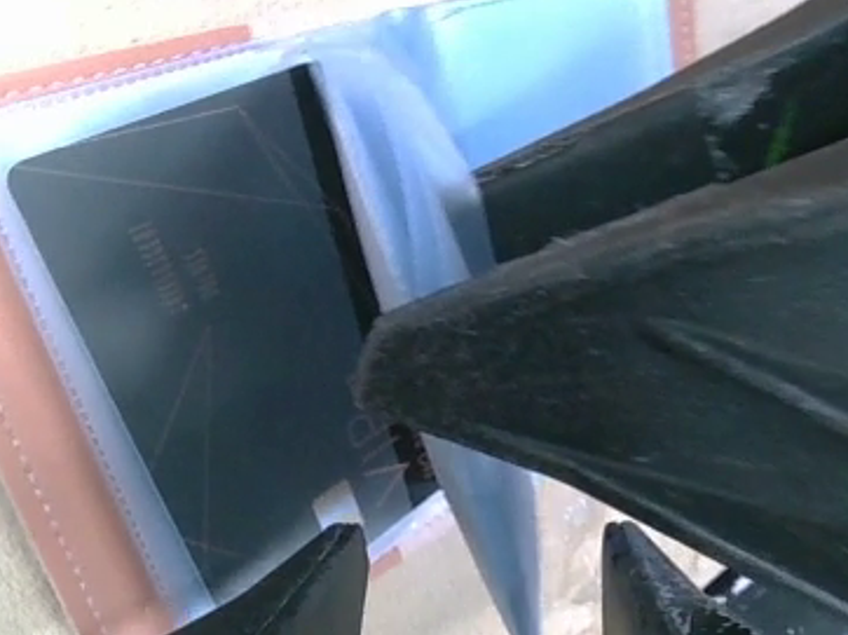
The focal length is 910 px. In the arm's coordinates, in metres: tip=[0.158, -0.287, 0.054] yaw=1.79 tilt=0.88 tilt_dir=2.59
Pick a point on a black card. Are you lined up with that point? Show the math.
Black card: at (195, 235)
Going straight down, the gripper lands at: (351, 476)
Offset right in the image ≈ -0.028 m
Offset up in the image ≈ 0.048 m
Image right, in the arm's axes = (cos(yaw), sin(yaw)) = (cos(1.79), sin(1.79)) = (-0.217, 0.976)
Image up, in the arm's axes = (-sin(yaw), cos(yaw)) = (-0.976, -0.217)
Move = offset right * image right + offset up * image up = -0.028 * (-0.217, 0.976) + 0.048 * (-0.976, -0.217) = (-0.041, -0.038) m
Goal = tip + move = (0.158, -0.287) + (-0.041, -0.038) = (0.117, -0.325) m
Length of the move = sqrt((-0.041)^2 + (-0.038)^2) = 0.056 m
Lined up (within 0.02 m)? 0.056 >= 0.02, so no
